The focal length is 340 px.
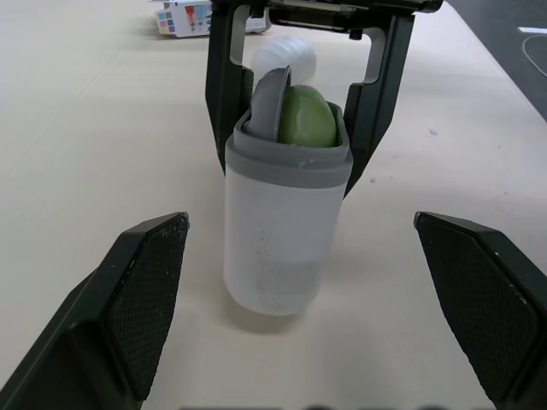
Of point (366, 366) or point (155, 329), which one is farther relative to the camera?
point (366, 366)

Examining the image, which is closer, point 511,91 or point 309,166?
point 309,166

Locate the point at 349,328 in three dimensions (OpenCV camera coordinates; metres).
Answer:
(0.033, 0.053, 0.146)

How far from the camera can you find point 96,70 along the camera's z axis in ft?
1.11

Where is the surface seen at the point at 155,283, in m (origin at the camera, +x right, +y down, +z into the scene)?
(-0.027, 0.018, 0.076)

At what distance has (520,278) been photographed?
0.06 meters

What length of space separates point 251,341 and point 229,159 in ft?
0.25

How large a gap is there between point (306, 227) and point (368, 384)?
0.07 meters

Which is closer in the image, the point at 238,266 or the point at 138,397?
the point at 138,397

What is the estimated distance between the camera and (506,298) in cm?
6.5

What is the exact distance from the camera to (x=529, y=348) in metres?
0.06

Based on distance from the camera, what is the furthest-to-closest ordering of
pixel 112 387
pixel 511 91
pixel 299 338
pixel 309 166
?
pixel 511 91 > pixel 299 338 > pixel 309 166 > pixel 112 387

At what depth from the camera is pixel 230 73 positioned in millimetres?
127

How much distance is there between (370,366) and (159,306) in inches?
3.81

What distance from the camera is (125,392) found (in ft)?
0.22

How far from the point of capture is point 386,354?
138 millimetres

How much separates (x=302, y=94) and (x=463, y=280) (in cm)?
7.3

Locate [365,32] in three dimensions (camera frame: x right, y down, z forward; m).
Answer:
(0.035, -0.067, 0.129)

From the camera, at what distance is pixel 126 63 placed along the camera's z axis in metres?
0.35

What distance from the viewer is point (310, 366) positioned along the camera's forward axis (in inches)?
5.33

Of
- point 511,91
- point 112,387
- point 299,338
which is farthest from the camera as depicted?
point 511,91

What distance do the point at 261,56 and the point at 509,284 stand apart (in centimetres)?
25.7

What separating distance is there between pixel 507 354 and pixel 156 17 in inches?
14.95
